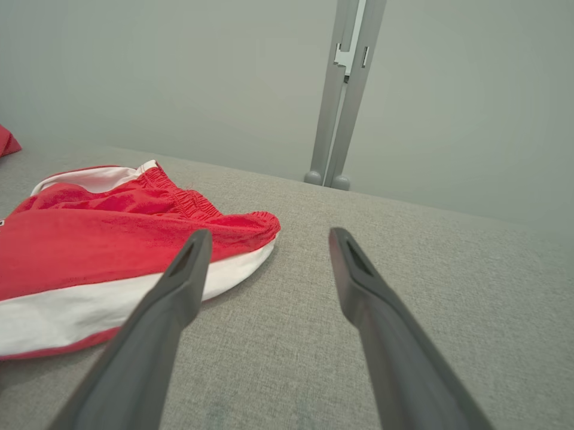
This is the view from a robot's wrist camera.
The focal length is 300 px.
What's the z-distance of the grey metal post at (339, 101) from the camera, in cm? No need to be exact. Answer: 60 cm
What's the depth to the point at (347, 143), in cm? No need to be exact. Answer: 65 cm
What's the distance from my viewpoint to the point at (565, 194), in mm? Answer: 602 mm
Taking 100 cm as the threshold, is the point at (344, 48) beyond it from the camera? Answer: No
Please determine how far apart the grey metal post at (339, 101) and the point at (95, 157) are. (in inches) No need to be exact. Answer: 18 in
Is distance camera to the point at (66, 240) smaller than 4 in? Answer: No
